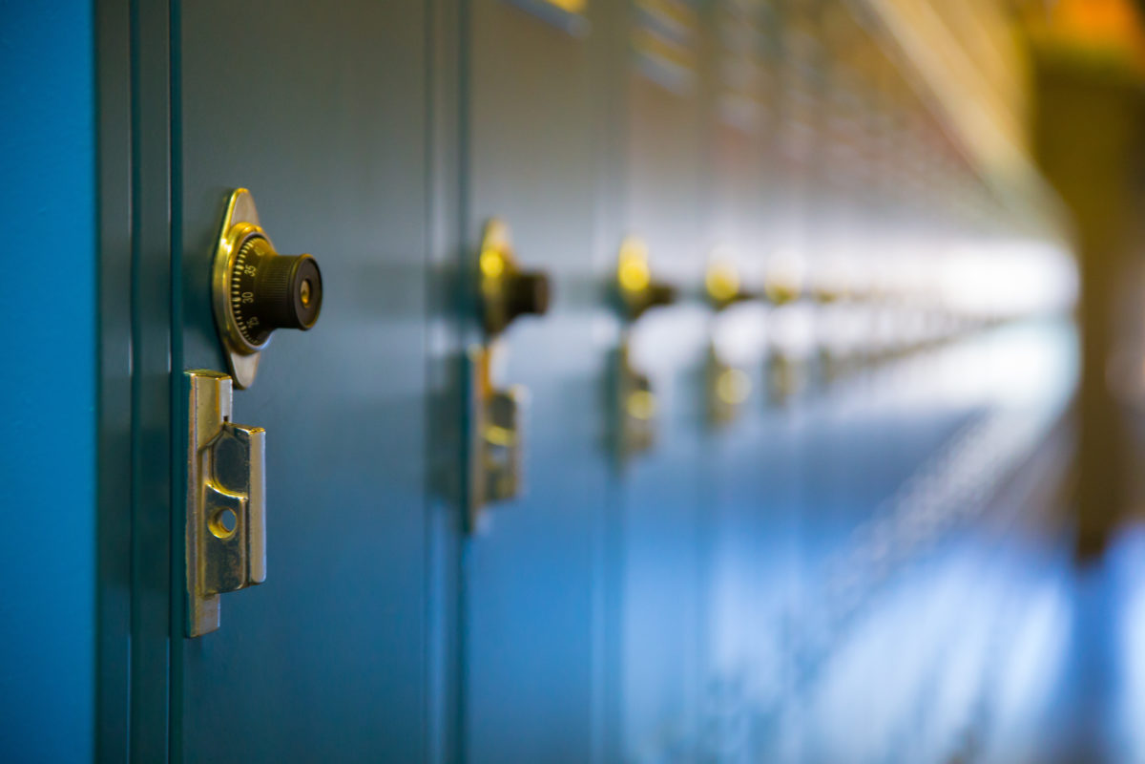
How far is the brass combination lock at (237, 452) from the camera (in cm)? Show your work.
Edge pixels: (271, 240), (189, 636)
True span ≈ 22.4 cm
Apparent span = √((271 - 189)² + (636 - 240)²) = 404 px
Focal length ≈ 1060 px
Depth = focal length × true span / apparent span = 1060 × 22.4 / 404 = 58.8 cm
